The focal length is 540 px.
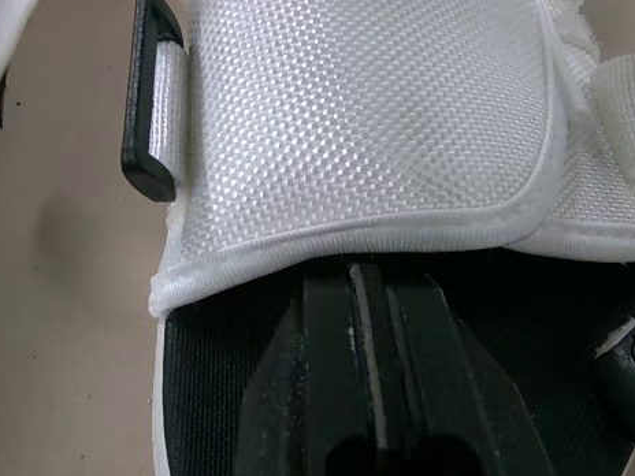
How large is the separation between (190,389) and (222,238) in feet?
0.089

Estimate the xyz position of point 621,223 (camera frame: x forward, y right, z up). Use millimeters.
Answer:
(100, 58, 3)

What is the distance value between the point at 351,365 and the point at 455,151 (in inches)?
1.64

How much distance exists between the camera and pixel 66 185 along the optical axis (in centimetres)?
14.2

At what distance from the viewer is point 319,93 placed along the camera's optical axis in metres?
0.088

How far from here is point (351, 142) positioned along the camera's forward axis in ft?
0.275

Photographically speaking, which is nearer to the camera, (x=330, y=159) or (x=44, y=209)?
(x=330, y=159)

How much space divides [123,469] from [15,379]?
32mm

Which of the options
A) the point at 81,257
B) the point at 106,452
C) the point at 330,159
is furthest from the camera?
the point at 81,257

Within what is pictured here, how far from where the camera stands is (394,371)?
0.062 m

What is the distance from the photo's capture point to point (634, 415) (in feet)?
0.291

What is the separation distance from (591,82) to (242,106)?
69mm

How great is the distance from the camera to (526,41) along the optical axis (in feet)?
0.347

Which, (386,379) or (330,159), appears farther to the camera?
(330,159)

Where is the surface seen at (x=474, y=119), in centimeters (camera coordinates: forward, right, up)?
(9.1, 2.7, 2.0)

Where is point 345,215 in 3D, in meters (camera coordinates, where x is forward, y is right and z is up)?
(0.079, 0.004, 0.003)

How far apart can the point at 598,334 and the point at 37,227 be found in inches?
5.14

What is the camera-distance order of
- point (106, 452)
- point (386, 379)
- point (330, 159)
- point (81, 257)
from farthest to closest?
point (81, 257) > point (106, 452) > point (330, 159) > point (386, 379)

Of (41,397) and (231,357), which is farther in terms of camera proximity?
(41,397)

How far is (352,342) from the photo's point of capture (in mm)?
65

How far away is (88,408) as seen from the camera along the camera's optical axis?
112mm

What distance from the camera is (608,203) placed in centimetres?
10.2
